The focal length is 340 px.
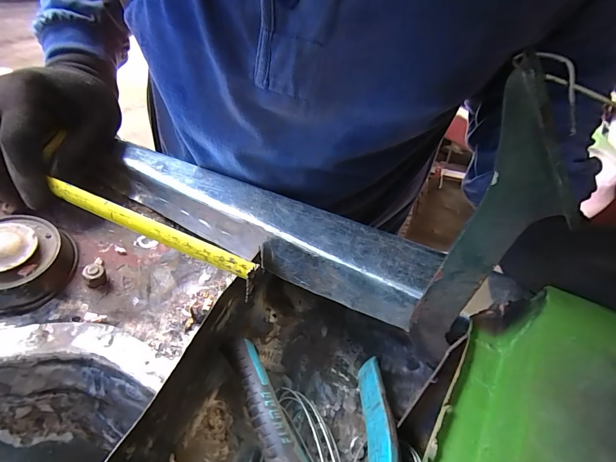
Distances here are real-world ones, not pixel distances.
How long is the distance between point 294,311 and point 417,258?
0.356 feet

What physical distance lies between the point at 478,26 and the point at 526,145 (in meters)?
0.087

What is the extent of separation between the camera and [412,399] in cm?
30.5

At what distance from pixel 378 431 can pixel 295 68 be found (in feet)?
0.827

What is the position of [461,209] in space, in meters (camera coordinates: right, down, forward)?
(0.954, -0.136, 2.271)

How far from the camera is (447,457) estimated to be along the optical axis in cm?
15.0

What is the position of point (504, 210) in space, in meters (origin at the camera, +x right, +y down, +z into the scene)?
(0.094, -0.010, 0.177)

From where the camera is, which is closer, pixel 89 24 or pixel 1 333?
pixel 1 333

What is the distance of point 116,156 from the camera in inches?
12.47

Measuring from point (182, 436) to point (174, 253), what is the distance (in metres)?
0.140

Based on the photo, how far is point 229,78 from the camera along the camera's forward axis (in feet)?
0.749

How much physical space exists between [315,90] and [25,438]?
1.029ft

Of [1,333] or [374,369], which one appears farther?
[374,369]

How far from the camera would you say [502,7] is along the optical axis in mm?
197

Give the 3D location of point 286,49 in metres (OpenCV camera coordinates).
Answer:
(-0.013, -0.108, 0.205)

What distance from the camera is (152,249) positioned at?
280 mm

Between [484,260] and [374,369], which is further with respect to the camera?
[374,369]

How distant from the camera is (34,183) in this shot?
240mm

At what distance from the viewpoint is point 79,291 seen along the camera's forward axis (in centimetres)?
23.4

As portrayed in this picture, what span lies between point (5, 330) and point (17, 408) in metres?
0.059

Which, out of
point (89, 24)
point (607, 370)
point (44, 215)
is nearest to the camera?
point (607, 370)

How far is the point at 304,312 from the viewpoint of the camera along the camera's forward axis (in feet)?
0.978

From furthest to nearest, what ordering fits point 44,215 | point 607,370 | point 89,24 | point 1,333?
point 89,24 > point 44,215 > point 1,333 > point 607,370
